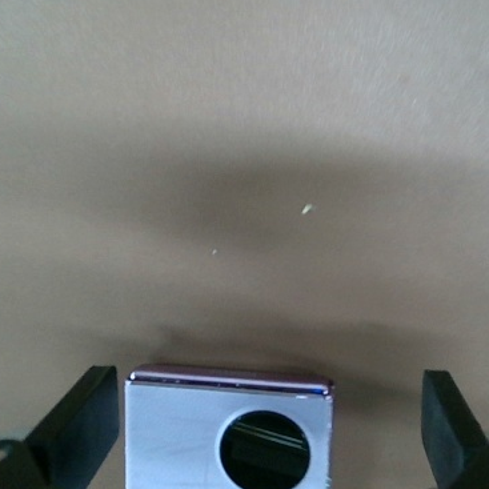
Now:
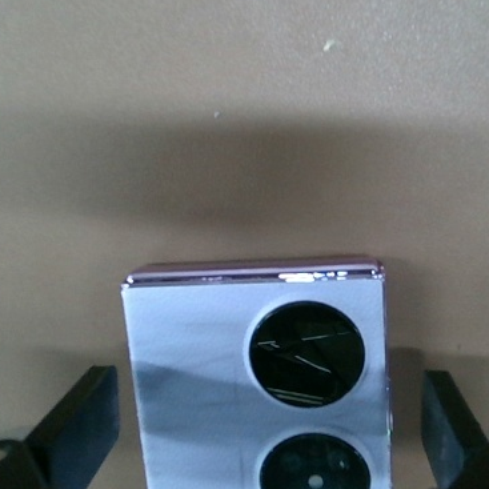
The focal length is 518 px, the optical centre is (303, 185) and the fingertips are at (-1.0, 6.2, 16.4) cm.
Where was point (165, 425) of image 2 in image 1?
out of view
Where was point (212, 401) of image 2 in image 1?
[186, 482]
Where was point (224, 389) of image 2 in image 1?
[197, 473]
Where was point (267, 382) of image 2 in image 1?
[231, 471]
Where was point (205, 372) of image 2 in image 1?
[183, 458]
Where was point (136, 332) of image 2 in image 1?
[134, 419]
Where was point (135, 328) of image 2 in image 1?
[133, 416]
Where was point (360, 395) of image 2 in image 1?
out of view
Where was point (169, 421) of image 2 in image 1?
out of view
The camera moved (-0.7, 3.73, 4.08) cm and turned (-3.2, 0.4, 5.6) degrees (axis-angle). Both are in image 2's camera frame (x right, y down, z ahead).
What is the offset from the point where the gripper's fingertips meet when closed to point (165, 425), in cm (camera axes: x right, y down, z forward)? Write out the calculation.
In image 1: out of view, so can't triangulate
Depth by eye ≈ 14.9 cm
Right of the camera = (x - centre x) · depth / focal length = (165 - 303) · 14.9 / 518 = -4.0 cm
Down from the camera = (y - centre y) · depth / focal length = (425 - 185) · 14.9 / 518 = 6.9 cm
Offset = (right, down, depth) - fingertips = (-4.0, 6.9, 14.9) - (-1.0, 6.2, 16.4) = (-3.0, 0.7, -1.5) cm
Between the fingers? maybe
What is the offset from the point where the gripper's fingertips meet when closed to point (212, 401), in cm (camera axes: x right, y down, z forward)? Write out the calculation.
In image 1: (186, 482)
Lens distortion: small
Corrected for the turn = (186, 482) rotated by (3.2, -0.4, -5.6) degrees = (213, 455)
Parallax in y = 455 - 401 = 54 px
Pixels from centre = 455 - 185 = 270 px
Depth = (focal length · move down - pixels from centre · move ahead) / parallax = (518 · 3.73 - 270 · 4.08) / 54 = (1932.14 - 1101.6) / 54 = 830.54 / 54 = 15.4 cm
Right of the camera = (x - centre x) · depth / focal length = (212 - 303) · 15.4 / 518 = -2.7 cm
Down from the camera = (y - centre y) · depth / focal length = (401 - 185) · 15.4 / 518 = 6.4 cm
Offset = (right, down, depth) - fingertips = (-2.7, 6.4, 15.4) - (-1.0, 6.2, 16.4) = (-1.7, 0.2, -1.0) cm
Between the fingers? yes
